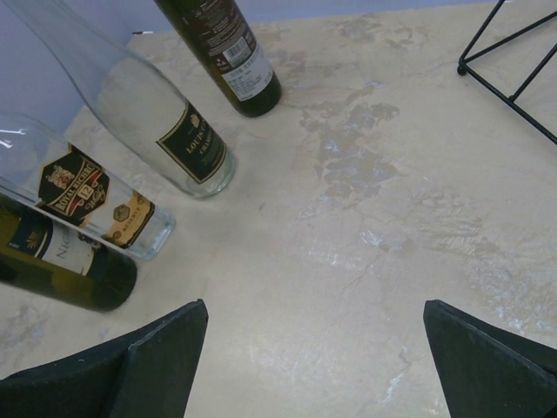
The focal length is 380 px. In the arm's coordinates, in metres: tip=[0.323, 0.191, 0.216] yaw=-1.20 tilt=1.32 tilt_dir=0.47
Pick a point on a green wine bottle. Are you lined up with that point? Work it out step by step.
Green wine bottle: pixel (8, 243)
Where the gripper would land if lowered vertically: (402, 381)
Offset right in the picture: about -0.303 m
Offset up in the picture: about 0.108 m
Picture right, in the arm's axes = (cos(yaw), sin(yaw)) = (cos(-1.20), sin(-1.20)) = (0.362, -0.932)
Picture up, in the arm's axes = (-sin(yaw), cos(yaw)) = (0.932, 0.362)
Move = offset right * picture right + offset up * picture up = -0.303 * (0.362, -0.932) + 0.108 * (0.932, 0.362) = (-0.009, 0.321) m
Target = tip + move = (0.323, 0.191) + (-0.009, 0.321) = (0.314, 0.512) m
Distance to move = sqrt((-0.009)^2 + 0.321^2) = 0.321 m
Lined up (within 0.02 m)? 0.321 >= 0.02, so no
